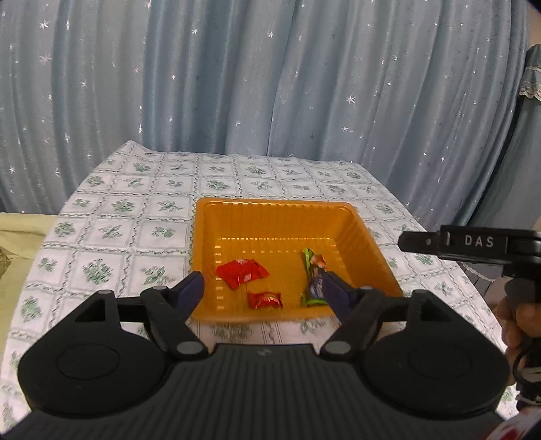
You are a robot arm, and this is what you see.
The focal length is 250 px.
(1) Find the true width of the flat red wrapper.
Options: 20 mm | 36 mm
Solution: 36 mm
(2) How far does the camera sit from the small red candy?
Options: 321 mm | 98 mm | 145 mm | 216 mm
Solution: 321 mm
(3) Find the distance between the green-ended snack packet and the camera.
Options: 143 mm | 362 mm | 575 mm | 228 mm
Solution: 362 mm
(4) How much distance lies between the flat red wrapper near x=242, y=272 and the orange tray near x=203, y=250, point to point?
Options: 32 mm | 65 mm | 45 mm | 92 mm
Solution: 65 mm
